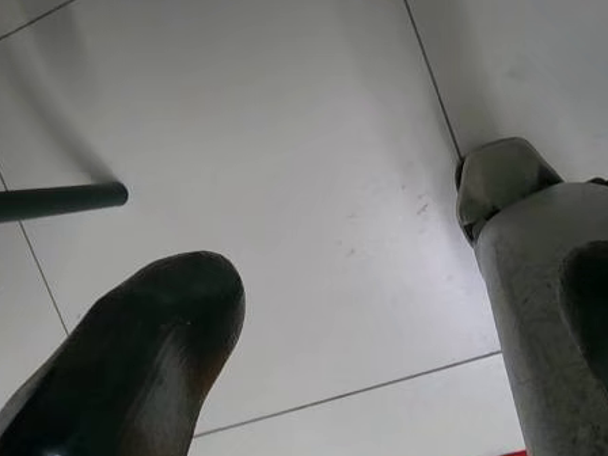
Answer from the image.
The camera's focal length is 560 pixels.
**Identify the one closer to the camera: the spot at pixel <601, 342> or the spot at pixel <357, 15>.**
spot at pixel <601, 342>

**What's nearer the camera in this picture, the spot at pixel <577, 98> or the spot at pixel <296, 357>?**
spot at pixel <577, 98>

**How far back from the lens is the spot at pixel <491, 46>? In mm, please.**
537

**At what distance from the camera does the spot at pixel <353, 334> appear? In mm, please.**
632

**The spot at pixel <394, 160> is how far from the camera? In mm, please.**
580

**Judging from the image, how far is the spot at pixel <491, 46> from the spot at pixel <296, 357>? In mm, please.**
406

